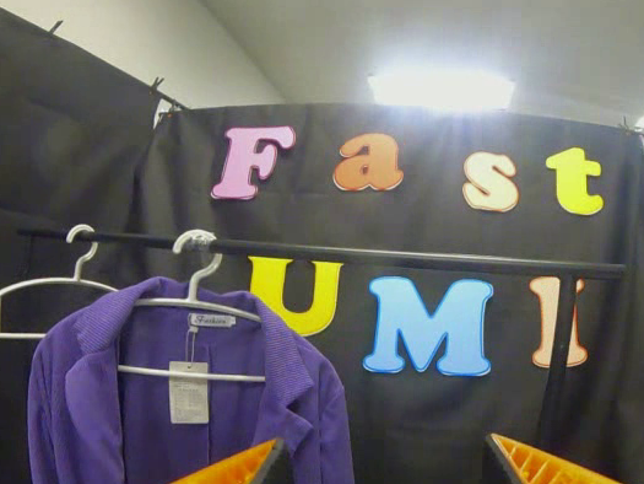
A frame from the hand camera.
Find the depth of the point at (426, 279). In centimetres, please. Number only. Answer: 108.3
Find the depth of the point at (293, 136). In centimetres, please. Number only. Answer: 134.2
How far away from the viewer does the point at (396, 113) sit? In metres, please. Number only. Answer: 1.292
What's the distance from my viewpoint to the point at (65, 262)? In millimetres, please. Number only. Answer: 1225
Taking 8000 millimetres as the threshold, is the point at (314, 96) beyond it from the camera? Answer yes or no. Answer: no
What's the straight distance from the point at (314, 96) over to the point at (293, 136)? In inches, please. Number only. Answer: 95.1
